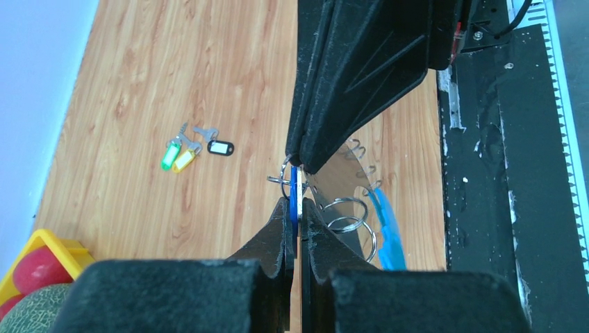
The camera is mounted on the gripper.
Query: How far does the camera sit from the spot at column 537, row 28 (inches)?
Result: 14.0in
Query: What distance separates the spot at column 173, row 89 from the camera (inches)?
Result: 21.0in
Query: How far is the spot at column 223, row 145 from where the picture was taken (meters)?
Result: 0.460m
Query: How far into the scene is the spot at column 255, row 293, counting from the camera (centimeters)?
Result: 3.4cm
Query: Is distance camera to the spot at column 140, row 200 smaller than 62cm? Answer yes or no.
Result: Yes
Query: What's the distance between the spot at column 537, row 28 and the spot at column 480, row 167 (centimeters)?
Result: 18.7cm
